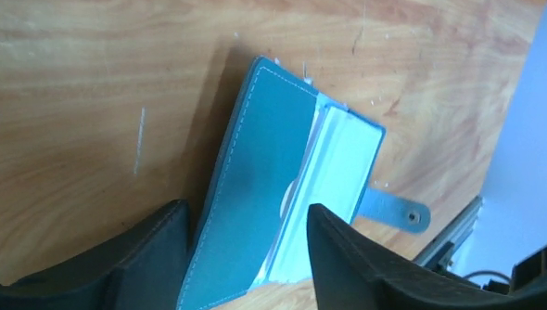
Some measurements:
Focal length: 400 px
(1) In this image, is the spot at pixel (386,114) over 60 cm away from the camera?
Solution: Nope.
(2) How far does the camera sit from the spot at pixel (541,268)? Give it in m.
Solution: Approx. 0.301 m.
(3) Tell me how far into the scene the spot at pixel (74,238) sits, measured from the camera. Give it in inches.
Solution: Approx. 4.7 in.
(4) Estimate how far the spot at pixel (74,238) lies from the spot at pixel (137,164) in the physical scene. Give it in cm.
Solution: Approx. 3.0 cm.
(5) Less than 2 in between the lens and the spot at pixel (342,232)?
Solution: Nope.
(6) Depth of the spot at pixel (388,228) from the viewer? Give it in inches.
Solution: Approx. 14.9 in.
